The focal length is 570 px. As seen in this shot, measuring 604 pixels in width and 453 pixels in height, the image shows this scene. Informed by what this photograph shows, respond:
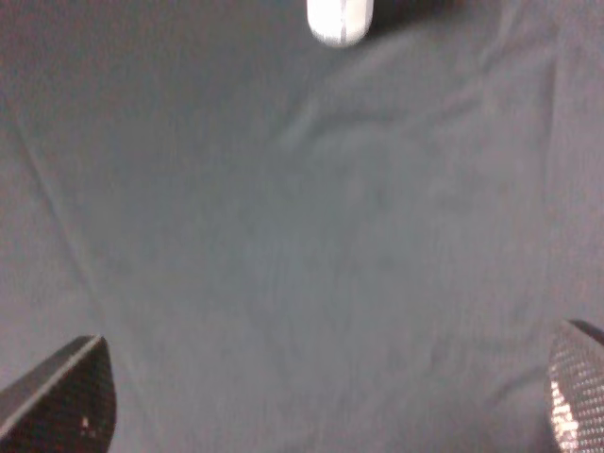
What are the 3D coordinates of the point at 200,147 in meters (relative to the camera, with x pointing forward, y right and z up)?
(0.426, -0.075, 0.056)

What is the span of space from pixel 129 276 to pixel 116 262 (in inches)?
0.54

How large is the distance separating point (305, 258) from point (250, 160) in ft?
0.282

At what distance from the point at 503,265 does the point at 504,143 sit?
0.308 ft

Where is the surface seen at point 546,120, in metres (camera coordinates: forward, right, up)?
(0.424, 0.180, 0.075)

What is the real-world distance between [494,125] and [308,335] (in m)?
0.207

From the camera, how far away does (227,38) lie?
466 mm

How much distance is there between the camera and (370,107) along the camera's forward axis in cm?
43.5

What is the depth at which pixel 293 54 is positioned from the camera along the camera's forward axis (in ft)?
1.503

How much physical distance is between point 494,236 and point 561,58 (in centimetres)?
16.2

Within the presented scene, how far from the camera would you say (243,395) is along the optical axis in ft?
1.160

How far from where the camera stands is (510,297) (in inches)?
14.68

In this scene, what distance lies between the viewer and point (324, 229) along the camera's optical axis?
396 mm

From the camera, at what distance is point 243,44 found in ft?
1.520

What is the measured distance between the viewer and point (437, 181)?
1.338ft

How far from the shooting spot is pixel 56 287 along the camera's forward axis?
1.263 ft

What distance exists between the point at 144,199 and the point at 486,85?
0.268m

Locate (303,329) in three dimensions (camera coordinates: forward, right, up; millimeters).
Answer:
(368, 1, -69)
